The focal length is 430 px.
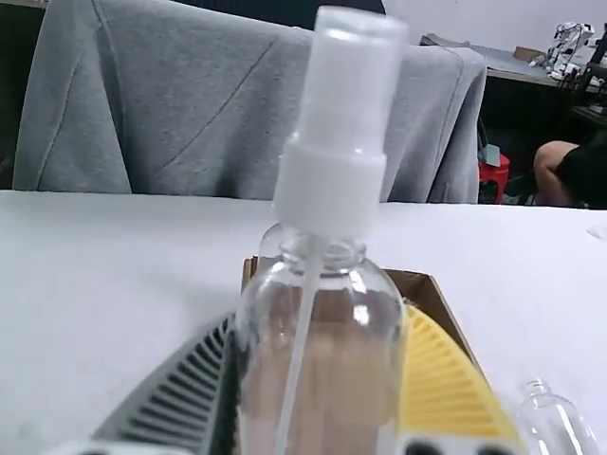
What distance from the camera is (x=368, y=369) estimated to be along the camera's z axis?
0.09m

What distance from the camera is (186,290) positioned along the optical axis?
1.271 feet

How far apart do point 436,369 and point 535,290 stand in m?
0.45

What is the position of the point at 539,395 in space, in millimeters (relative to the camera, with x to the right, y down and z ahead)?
(198, 140, 362)

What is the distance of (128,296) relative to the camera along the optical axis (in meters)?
0.37

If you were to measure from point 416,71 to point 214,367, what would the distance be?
1.608 feet

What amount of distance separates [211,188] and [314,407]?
0.48 metres

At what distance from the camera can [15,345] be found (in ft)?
1.02

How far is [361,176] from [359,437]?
0.06 m

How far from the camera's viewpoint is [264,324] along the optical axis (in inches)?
3.91

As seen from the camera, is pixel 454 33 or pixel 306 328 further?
pixel 454 33

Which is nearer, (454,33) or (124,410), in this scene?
(124,410)

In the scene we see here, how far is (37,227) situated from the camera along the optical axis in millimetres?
423

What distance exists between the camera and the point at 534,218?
61.8 centimetres

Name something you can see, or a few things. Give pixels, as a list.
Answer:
- clear bottle [318, 352]

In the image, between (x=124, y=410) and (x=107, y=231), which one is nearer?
(x=124, y=410)

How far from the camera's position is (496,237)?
22.00 inches

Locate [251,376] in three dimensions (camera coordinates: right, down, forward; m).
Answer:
(-0.013, 0.035, 0.103)
